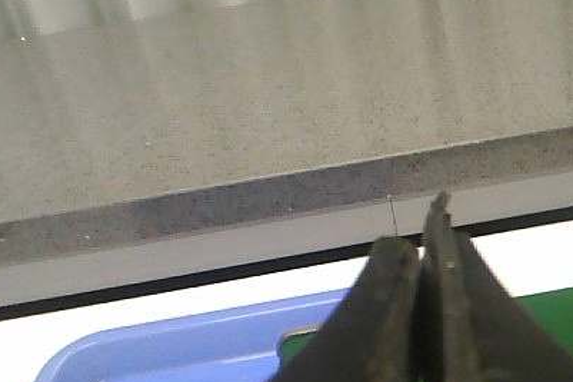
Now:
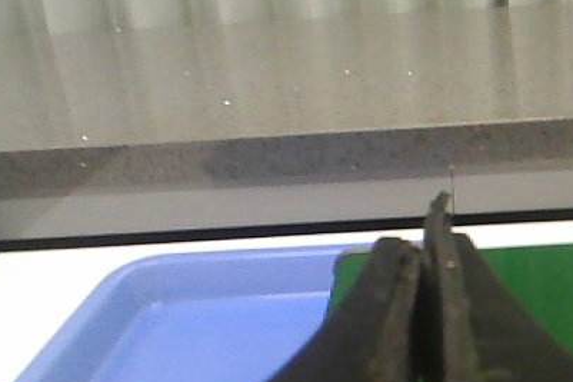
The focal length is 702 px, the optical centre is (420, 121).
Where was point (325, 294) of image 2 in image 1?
[274, 353]
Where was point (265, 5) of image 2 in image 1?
out of view
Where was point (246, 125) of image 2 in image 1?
[171, 175]
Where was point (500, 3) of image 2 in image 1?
out of view
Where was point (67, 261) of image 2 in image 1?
[2, 338]
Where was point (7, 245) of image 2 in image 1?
out of view
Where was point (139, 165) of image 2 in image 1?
[62, 233]
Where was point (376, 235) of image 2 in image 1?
[321, 271]
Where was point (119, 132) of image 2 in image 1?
[35, 197]
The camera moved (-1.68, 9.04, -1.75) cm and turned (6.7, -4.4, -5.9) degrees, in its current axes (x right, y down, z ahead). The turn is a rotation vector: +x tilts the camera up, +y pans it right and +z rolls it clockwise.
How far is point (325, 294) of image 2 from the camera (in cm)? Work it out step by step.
Same point in image 1: (274, 353)
Lens distortion: small
Without the rotation = (274, 353) rotated by (-6.7, 4.4, 5.9) degrees = (296, 430)
Disparity in y = 430 − 294 = 136 px
Pixels from centre = 430 − 121 = 309 px
Depth = (focal length × move down − pixels from centre × move ahead) / disparity = (702 × 9.04 − 309 × (-1.75)) / 136 = (6346.08 − (-540.75)) / 136 = 6886.83 / 136 = 50.6 cm
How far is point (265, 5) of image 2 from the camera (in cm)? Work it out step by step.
Same point in image 1: out of view, so can't triangulate
Depth ≈ 114.1 cm
